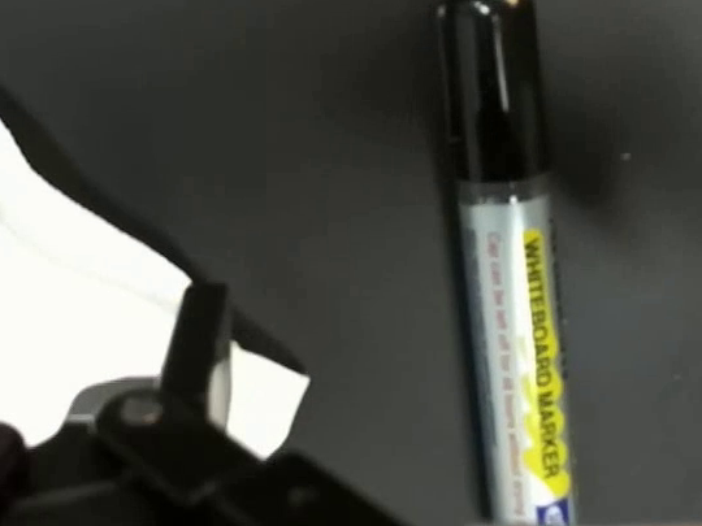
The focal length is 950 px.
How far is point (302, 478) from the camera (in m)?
0.094
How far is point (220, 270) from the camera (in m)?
0.198
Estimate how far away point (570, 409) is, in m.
0.212
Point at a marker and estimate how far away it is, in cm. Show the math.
Location: (490, 34)
Edges: (463, 260), (553, 251)
Apparent size = √((553 - 463)² + (260 - 251)²) = 90 px
Actual size ≈ 1.8 cm
Distance from the camera = focal length · actual size / apparent size = 950 · 1.8 / 90 = 19.0 cm
